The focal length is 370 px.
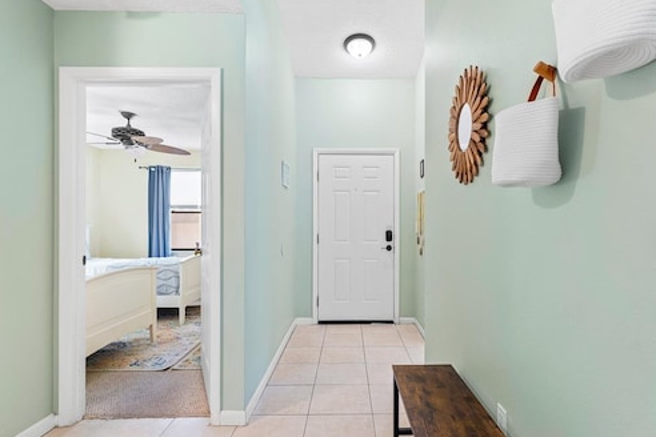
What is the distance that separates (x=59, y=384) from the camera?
86.2 inches

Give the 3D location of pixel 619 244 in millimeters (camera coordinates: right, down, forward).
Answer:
(617, 55, 728)

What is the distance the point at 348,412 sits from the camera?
2214mm

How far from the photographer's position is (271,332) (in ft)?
9.58

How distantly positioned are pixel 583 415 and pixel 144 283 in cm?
351

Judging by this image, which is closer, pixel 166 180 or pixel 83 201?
pixel 83 201

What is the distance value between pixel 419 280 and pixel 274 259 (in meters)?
1.66

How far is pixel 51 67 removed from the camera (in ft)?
7.30

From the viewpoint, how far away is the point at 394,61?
3.81 metres

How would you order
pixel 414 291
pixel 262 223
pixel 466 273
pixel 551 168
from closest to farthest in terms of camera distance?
pixel 551 168
pixel 466 273
pixel 262 223
pixel 414 291

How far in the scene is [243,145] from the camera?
2.18 meters

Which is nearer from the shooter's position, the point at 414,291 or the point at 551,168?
the point at 551,168

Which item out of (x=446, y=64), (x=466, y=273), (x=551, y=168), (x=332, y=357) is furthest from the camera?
(x=332, y=357)

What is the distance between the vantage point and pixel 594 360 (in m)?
0.80

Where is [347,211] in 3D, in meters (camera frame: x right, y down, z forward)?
(0.24, -0.08, 4.20)

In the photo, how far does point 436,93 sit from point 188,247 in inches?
217

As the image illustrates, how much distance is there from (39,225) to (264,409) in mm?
1668

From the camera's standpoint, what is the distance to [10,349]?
76.4 inches

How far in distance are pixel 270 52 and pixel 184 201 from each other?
14.2ft

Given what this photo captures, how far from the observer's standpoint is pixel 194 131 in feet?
17.2

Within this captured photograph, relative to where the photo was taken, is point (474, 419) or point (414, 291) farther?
point (414, 291)

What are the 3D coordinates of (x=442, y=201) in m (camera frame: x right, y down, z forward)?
(0.67, -0.10, 2.08)

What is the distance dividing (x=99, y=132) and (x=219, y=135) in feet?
13.6
